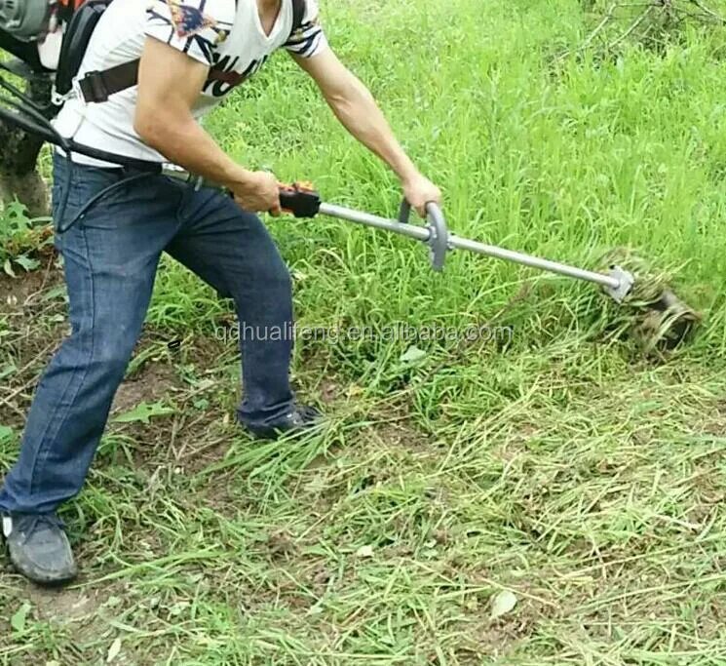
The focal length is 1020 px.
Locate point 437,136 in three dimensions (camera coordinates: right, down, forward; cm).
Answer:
(30, -80, 416)

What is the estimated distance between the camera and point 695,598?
8.15 feet

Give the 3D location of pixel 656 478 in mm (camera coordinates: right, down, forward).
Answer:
(820, 406, 2852)

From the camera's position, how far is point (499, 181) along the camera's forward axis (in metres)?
3.88

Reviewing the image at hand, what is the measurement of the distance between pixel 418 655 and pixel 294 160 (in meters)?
2.42

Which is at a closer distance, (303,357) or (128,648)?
(128,648)

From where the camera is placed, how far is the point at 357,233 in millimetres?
3773

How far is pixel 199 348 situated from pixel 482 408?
3.52 ft

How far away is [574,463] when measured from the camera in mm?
2932

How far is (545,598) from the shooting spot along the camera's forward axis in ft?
8.25

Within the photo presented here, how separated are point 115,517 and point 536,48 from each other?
11.3 ft

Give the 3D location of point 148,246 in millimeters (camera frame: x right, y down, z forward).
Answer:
(-540, -218, 2568)

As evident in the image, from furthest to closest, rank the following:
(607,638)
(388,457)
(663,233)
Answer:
(663,233) → (388,457) → (607,638)

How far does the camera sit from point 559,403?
3213 millimetres

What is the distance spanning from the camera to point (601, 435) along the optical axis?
9.98 feet

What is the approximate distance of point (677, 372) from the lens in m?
3.31

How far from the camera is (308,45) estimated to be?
2.71 meters

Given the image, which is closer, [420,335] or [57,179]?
[57,179]

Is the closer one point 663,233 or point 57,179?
point 57,179

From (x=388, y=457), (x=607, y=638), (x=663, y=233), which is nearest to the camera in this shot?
(x=607, y=638)

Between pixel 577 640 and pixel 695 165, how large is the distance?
2345 millimetres

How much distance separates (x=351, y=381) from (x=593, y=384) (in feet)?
2.59

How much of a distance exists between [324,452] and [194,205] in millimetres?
867
